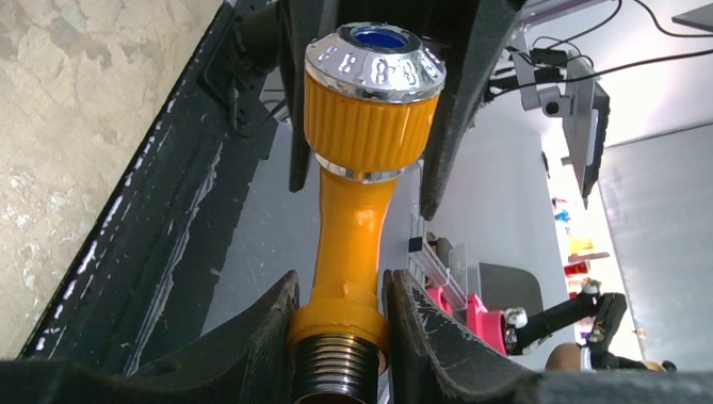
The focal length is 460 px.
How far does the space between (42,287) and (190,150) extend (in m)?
0.167

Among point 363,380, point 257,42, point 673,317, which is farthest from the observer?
point 673,317

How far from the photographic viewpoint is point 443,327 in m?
0.093

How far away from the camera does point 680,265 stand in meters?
2.577

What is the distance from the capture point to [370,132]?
11.9 centimetres

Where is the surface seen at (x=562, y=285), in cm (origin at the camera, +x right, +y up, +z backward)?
(118.1, -47.6, -257.0)

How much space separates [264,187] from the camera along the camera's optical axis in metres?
0.495

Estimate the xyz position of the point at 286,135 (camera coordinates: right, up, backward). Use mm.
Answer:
(-83, 79, -551)

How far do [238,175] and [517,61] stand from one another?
1.885 ft

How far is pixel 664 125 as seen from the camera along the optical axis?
9.134 feet

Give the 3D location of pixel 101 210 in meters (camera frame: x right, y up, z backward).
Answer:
(-0.183, -0.006, -0.336)

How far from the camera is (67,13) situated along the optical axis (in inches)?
13.44

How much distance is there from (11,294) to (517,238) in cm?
280.9

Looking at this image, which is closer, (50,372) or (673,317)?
(50,372)

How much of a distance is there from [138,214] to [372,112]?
295 millimetres

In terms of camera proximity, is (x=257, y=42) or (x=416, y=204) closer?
(x=257, y=42)

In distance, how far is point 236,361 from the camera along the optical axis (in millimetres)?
74

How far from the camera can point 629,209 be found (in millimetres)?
2798

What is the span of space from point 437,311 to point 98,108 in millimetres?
336

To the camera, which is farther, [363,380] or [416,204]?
[416,204]

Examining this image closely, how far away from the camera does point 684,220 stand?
264.3 centimetres

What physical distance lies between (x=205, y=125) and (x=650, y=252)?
2.966 metres

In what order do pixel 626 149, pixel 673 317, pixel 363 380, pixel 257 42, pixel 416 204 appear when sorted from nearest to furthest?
pixel 363 380 → pixel 257 42 → pixel 416 204 → pixel 673 317 → pixel 626 149
